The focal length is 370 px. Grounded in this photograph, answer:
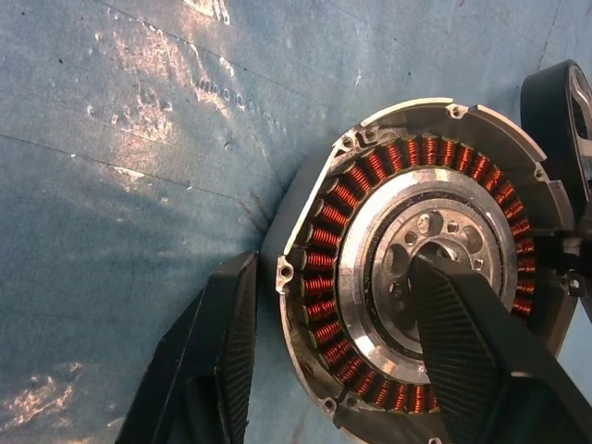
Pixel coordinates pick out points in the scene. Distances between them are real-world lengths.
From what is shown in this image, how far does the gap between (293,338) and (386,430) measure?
0.038 m

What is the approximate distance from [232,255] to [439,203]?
0.062 meters

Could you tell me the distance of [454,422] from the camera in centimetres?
7.6

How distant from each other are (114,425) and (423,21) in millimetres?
168

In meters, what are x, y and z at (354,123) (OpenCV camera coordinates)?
(0.021, -0.034, 0.126)

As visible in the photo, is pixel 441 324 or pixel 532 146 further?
pixel 532 146

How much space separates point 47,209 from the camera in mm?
83

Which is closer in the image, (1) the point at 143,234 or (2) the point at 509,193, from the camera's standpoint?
(1) the point at 143,234

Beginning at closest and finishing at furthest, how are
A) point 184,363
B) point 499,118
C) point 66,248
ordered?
point 184,363 < point 66,248 < point 499,118

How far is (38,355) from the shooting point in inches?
3.23

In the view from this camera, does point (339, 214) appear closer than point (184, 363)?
No

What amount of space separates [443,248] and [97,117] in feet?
0.326

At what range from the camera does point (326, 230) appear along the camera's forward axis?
0.099 m

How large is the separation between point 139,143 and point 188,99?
1.8 centimetres

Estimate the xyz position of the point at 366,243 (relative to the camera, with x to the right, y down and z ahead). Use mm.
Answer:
(20, 6, 99)

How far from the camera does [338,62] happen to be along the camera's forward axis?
0.122 m

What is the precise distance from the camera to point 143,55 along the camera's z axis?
0.092 metres

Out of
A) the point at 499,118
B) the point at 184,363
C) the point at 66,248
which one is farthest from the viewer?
the point at 499,118

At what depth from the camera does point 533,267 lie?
0.397 ft

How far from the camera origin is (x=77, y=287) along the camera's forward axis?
0.281 ft

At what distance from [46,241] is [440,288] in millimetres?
90

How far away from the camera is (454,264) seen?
8.7 cm

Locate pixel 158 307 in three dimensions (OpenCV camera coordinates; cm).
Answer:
(-3.5, 2.2, 9.5)
